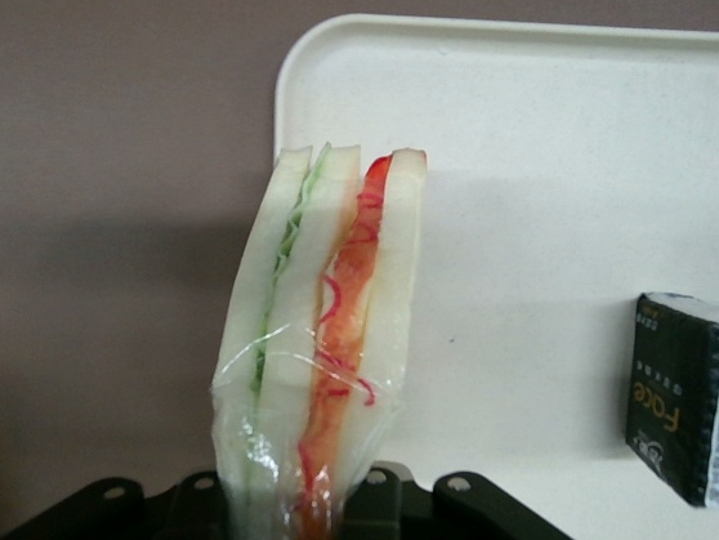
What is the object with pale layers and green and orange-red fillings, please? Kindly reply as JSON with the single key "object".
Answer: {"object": "sandwich"}
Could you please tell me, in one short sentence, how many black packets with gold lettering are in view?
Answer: There is one black packet with gold lettering.
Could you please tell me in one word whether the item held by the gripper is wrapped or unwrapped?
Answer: Wrapped
What's the distance to the sandwich @ [320, 347] from the camera position?
Answer: ~0.117 metres
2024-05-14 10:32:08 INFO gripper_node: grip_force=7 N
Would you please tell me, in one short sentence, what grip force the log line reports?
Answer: The log line reports a grip force of 7 N.
Measure the sandwich @ [320, 347] to the spot at [642, 451], straight line.
Answer: ~0.174 metres
